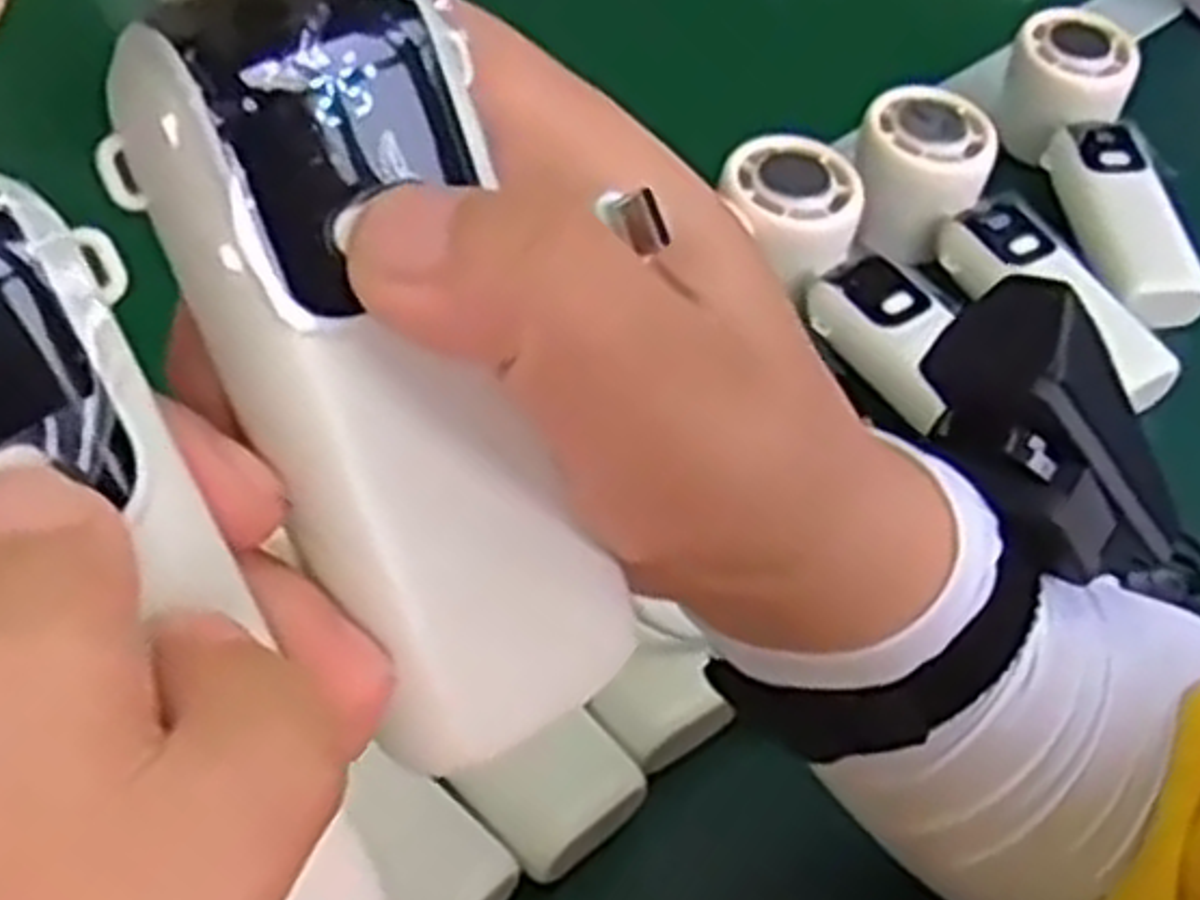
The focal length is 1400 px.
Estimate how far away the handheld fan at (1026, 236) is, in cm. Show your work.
Endpoints: (889, 90), (1139, 413)
True size ≈ 16.9 cm
Size in pixels = √((1139 − 889)² + (413 − 90)²) = 408 px
Distance from the camera = focal length × true size ÷ size in pixels = 1400 × 16.9 ÷ 408 = 58.0 cm
